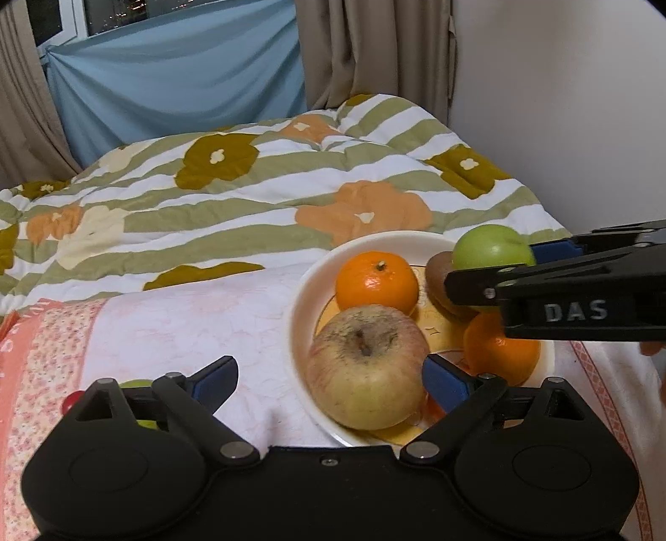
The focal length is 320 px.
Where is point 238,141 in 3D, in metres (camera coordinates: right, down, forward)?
(-0.266, -0.370, 0.819)

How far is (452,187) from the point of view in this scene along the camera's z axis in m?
0.71

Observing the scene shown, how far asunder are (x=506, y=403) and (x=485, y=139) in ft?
4.17

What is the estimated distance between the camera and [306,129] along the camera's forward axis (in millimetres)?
966

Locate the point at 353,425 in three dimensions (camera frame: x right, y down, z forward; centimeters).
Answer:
(1.1, 8.4, 15.6)

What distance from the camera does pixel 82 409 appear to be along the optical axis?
0.213 feet

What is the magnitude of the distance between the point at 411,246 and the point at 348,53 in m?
1.00

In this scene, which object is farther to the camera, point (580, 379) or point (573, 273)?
point (580, 379)

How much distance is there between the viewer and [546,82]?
26.51 inches

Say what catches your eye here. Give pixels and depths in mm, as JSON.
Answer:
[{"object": "cream plate", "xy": [301, 290], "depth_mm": 234}, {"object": "red-yellow apple", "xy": [367, 377], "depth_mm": 148}, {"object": "kiwi", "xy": [436, 269], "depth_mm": 240}, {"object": "wall", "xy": [567, 100], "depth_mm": 624}, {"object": "floral quilt", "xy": [251, 185], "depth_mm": 731}]

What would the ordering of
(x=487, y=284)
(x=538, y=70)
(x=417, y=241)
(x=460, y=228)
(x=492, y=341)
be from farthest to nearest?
1. (x=538, y=70)
2. (x=460, y=228)
3. (x=417, y=241)
4. (x=492, y=341)
5. (x=487, y=284)

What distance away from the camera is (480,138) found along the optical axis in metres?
1.10

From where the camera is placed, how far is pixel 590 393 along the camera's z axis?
187 mm

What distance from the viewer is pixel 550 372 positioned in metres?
0.17

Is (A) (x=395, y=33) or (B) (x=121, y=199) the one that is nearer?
(B) (x=121, y=199)

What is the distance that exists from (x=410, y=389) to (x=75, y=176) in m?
1.53

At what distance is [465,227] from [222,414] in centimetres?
57.3

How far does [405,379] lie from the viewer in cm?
14.9
